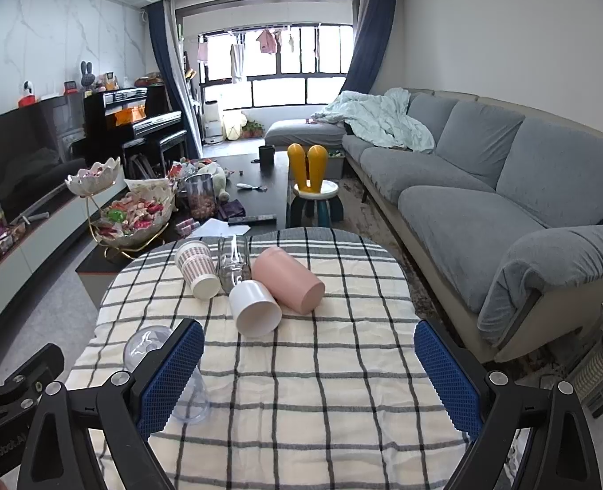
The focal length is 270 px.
distance from pixel (477,57) to the grey sofa at (504,188): 126 centimetres.
viewer distance to the grey sofa at (504,188): 108 centimetres.
nearer the camera, pixel (143,309) or pixel (303,55): Pixel (143,309).
pixel (477,57) depth (from camera): 140 centimetres.
pixel (343,176) depth estimate: 240 centimetres.
real distance pixel (270,455) to pixel (143,309): 33 centimetres.
farther of pixel (296,479) and pixel (385,334): Pixel (385,334).
